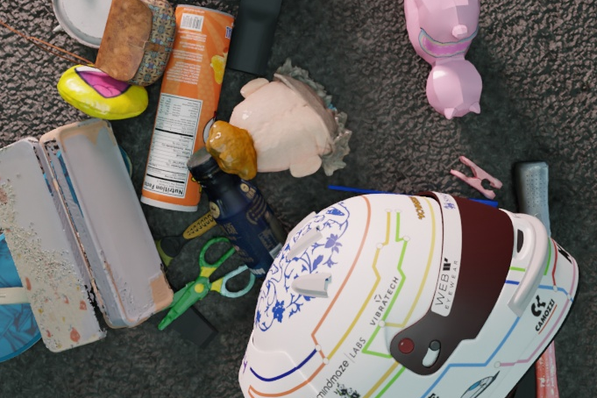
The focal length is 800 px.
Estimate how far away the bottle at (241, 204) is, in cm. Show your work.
Edge pixels: (196, 151), (273, 260)
True span parallel to the image plane ≈ 14.0 cm
Span in the image = √((273 − 196)² + (260 − 151)²) = 133 px
Depth = focal length × true span ÷ span in the image = 800 × 14.0 ÷ 133 = 84.2 cm
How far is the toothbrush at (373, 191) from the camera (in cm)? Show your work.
Edge pixels: (328, 187), (497, 203)
True span parallel to the image plane ≈ 18.7 cm
Span in the image = √((497 − 328)² + (203 − 187)²) = 170 px
Depth = focal length × true span ÷ span in the image = 800 × 18.7 ÷ 170 = 88.0 cm
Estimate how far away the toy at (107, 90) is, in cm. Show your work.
Edge pixels: (59, 78), (142, 112)
True span parallel to the image plane ≈ 9.4 cm
Span in the image = √((142 − 59)² + (112 − 78)²) = 90 px
Depth = focal length × true span ÷ span in the image = 800 × 9.4 ÷ 90 = 83.6 cm
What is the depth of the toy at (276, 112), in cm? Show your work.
Edge pixels: (203, 134), (351, 134)
True span parallel to the image plane ≈ 15.3 cm
Span in the image = 351 − 203 = 148 px
Depth = focal length × true span ÷ span in the image = 800 × 15.3 ÷ 148 = 82.7 cm
